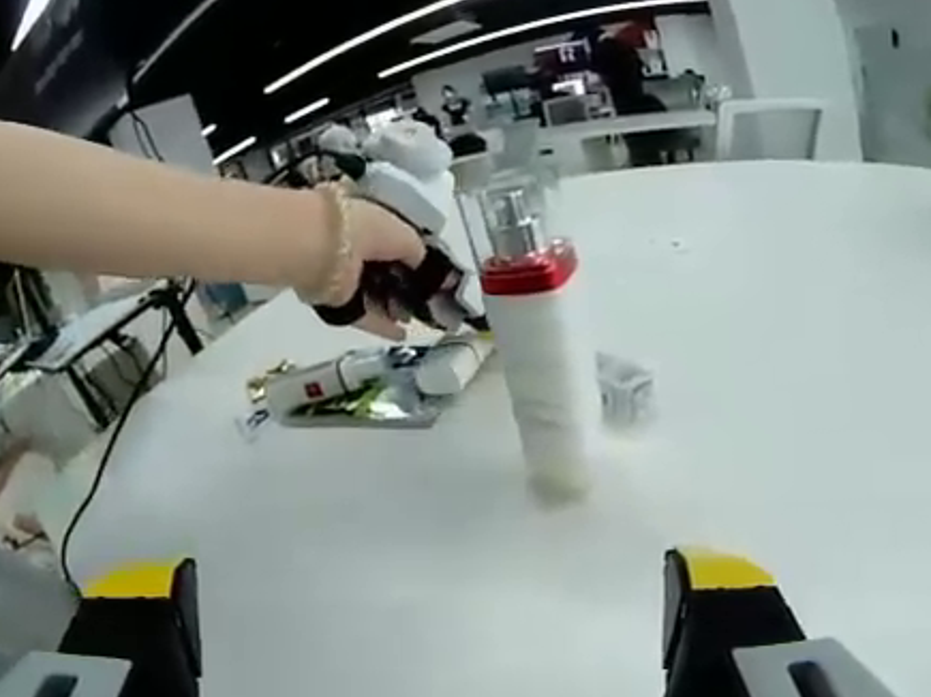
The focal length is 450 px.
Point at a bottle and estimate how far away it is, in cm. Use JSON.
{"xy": [527, 259], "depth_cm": 17.9}
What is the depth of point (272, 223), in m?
0.218
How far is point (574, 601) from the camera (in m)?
0.177
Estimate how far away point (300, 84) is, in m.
4.770
